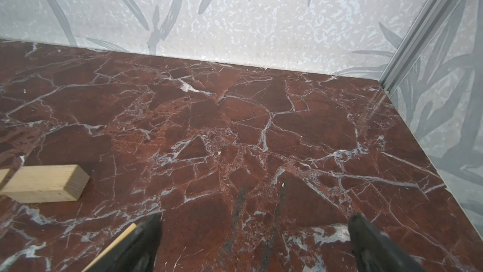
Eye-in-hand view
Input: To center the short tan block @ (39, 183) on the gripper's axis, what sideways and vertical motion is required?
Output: Left 23.3cm, down 6.8cm
